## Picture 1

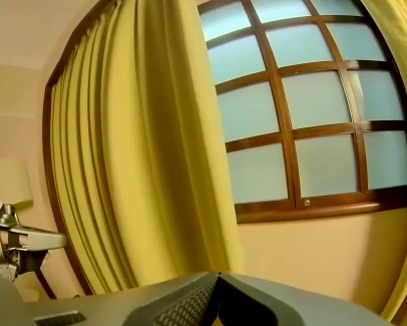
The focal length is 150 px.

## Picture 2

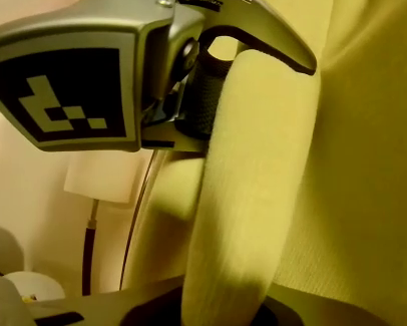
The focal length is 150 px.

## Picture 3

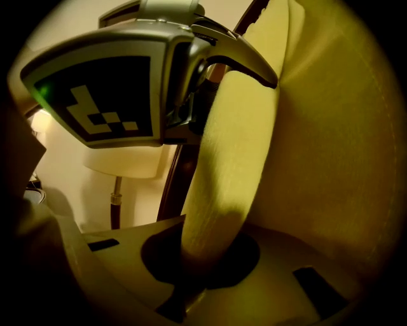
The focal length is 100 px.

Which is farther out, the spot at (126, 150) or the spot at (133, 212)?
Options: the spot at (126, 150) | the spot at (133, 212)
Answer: the spot at (133, 212)
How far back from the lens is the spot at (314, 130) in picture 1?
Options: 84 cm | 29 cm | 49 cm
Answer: 49 cm
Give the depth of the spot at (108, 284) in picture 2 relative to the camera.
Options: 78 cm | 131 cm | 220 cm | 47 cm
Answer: 78 cm
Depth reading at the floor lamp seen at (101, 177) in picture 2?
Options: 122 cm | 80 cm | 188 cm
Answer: 80 cm
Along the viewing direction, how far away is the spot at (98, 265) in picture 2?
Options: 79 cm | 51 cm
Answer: 79 cm
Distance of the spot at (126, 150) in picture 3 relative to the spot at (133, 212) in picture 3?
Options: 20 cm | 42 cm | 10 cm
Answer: 42 cm
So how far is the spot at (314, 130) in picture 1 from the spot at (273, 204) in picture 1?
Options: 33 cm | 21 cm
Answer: 33 cm
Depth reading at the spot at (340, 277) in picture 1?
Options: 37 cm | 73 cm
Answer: 37 cm
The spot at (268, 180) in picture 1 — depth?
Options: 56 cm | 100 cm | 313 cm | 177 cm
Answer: 56 cm
